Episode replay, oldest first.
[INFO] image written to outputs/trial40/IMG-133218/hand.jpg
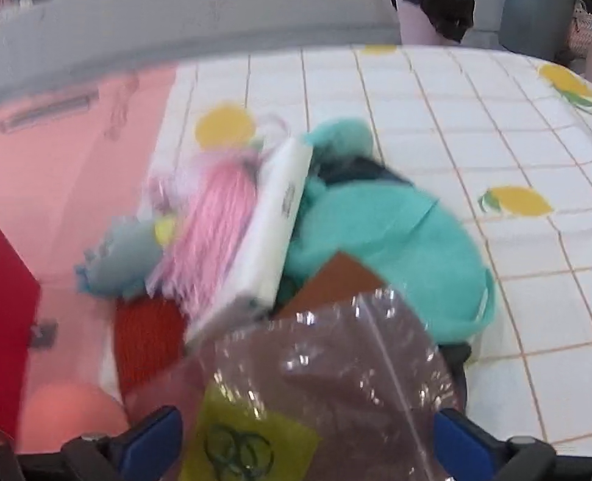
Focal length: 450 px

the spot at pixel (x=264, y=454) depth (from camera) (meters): 0.138
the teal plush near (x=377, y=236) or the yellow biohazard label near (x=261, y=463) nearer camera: yellow biohazard label
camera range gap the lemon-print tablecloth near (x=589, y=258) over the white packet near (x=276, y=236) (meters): 0.044
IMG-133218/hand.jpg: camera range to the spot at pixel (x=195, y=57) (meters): 1.390
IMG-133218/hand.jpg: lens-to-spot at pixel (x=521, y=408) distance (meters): 0.180
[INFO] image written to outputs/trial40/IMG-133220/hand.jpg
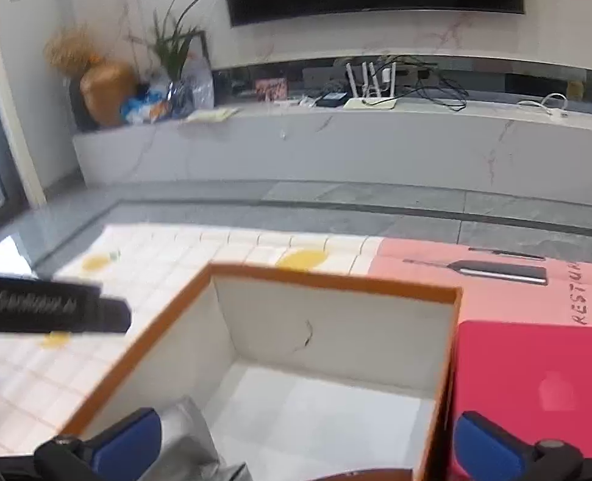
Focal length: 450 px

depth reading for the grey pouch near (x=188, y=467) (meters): 0.286
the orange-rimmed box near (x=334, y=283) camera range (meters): 0.340
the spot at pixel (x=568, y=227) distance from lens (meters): 1.332
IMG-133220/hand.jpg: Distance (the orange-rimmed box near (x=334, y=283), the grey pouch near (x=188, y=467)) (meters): 0.172
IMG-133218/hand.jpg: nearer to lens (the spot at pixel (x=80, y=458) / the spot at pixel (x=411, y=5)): spot at pixel (x=80, y=458)
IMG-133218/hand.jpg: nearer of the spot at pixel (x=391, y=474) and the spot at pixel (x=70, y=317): spot at pixel (x=391, y=474)
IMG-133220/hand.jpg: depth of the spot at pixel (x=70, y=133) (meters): 2.396
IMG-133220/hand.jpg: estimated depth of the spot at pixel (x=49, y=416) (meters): 0.385
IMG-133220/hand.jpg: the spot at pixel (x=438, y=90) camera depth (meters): 1.705
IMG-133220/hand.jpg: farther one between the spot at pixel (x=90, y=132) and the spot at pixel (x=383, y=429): spot at pixel (x=90, y=132)
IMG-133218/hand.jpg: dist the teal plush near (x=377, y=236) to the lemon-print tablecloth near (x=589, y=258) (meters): 0.140
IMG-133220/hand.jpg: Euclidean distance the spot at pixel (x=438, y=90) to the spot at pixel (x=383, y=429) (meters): 1.645
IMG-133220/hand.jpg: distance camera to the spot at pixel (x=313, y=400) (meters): 0.367
